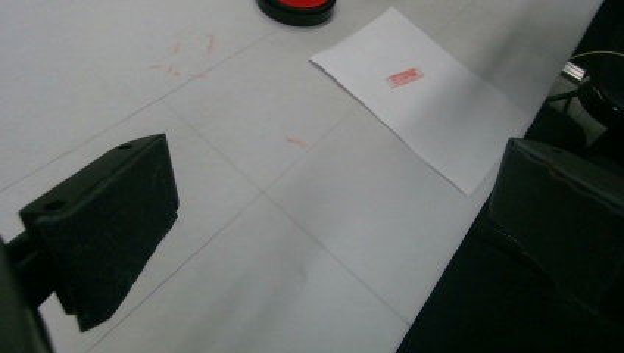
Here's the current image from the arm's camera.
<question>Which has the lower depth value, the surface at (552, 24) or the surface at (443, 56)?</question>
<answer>the surface at (443, 56)</answer>
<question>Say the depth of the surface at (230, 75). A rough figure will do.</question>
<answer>22 cm</answer>
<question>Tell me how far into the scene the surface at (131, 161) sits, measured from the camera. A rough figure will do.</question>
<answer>7 cm</answer>
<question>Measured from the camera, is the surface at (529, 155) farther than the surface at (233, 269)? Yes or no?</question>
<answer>no</answer>
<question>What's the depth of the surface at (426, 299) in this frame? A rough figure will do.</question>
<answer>17 cm</answer>
